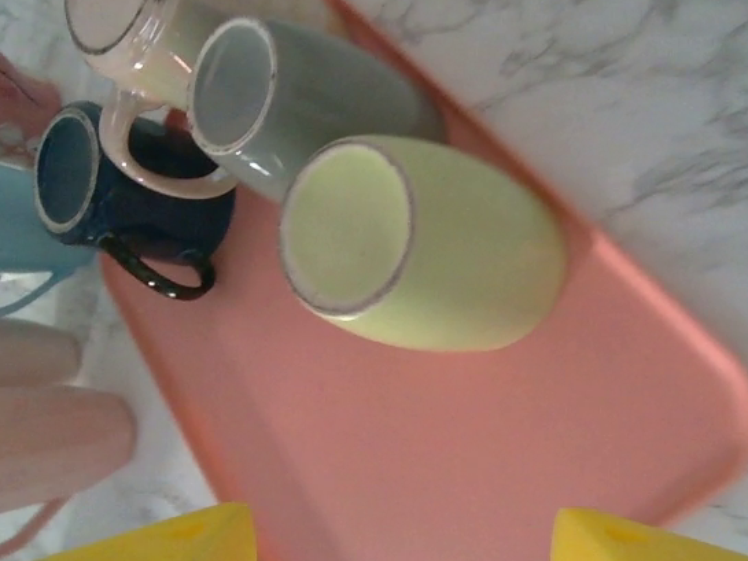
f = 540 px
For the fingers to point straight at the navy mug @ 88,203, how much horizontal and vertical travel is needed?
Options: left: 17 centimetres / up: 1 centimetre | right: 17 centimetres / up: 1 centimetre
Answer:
left: 17 centimetres / up: 1 centimetre
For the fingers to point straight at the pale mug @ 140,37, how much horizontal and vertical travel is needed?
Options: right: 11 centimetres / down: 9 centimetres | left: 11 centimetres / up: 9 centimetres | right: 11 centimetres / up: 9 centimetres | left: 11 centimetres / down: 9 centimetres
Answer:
left: 11 centimetres / up: 9 centimetres
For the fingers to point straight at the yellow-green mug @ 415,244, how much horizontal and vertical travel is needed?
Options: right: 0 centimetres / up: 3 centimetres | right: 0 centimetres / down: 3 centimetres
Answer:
right: 0 centimetres / up: 3 centimetres
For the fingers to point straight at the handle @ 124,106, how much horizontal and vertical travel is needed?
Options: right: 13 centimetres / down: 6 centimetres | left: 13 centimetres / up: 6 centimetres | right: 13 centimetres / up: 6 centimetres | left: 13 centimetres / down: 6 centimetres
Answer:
left: 13 centimetres / up: 6 centimetres
